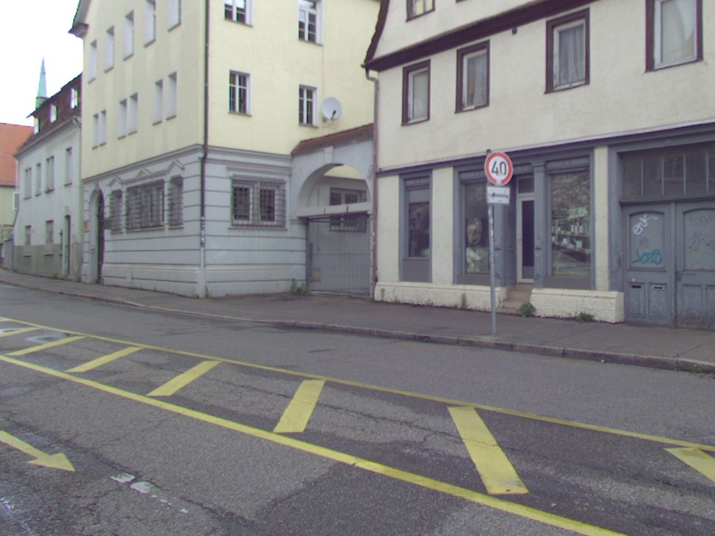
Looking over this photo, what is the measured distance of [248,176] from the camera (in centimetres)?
2034

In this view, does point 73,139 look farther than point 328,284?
Yes

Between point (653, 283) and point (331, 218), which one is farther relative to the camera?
point (331, 218)

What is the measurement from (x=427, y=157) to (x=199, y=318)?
6.87m

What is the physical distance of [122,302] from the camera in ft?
63.0

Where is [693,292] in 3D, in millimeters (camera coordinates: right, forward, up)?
(6165, 11069, -445)

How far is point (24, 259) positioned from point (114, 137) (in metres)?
17.2

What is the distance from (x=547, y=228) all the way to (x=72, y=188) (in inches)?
944

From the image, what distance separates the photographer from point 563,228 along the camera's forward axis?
13197 mm

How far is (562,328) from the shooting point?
37.9 feet

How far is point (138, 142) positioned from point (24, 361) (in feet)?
50.5

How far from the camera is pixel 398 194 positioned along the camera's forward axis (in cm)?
1695

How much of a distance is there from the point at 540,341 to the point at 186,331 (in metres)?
6.82

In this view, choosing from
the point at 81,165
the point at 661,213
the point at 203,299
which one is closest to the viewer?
the point at 661,213

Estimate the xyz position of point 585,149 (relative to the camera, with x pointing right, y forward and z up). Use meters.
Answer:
(4.72, 12.54, 2.39)

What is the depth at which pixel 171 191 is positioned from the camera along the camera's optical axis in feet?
68.5

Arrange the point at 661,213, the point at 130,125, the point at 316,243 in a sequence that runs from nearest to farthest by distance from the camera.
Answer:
the point at 661,213 < the point at 316,243 < the point at 130,125

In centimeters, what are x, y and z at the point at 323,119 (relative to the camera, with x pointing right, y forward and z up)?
(-116, 2188, 505)

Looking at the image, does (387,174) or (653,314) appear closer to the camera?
(653,314)

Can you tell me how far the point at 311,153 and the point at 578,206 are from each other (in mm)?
9919

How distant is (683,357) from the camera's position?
839 centimetres

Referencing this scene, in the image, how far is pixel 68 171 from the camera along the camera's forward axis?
1218 inches

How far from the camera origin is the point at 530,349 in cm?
978
